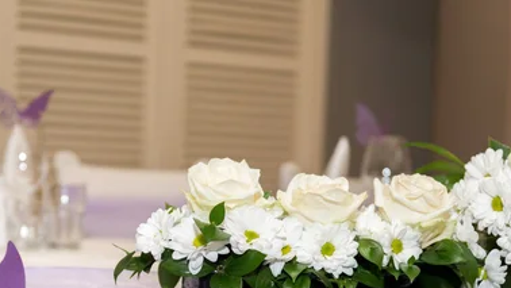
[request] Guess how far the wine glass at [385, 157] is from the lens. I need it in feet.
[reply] 7.5 feet.
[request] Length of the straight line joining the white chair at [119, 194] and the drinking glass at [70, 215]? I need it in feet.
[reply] 1.7 feet.
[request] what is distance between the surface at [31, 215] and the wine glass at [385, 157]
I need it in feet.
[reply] 2.0 feet.
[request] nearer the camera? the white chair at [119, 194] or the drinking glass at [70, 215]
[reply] The drinking glass.
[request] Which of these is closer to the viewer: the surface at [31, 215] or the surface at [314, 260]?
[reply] The surface at [314, 260].
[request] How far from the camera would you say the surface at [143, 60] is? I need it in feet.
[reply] 10.4 feet.
